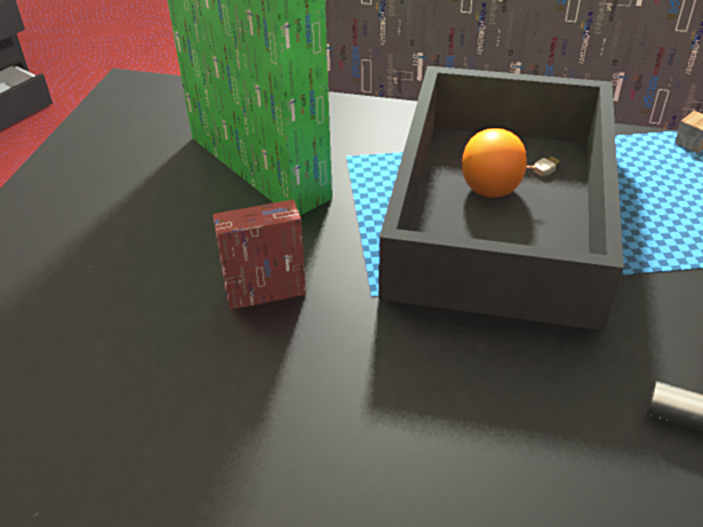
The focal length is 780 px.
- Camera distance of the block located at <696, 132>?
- 866 mm
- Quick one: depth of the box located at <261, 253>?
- 675 mm
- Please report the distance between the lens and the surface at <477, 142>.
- 784 mm
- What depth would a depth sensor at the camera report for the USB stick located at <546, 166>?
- 841 mm
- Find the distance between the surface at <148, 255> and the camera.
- 766 mm
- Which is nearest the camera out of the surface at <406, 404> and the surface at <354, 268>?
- The surface at <406, 404>
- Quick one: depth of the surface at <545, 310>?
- 682 mm
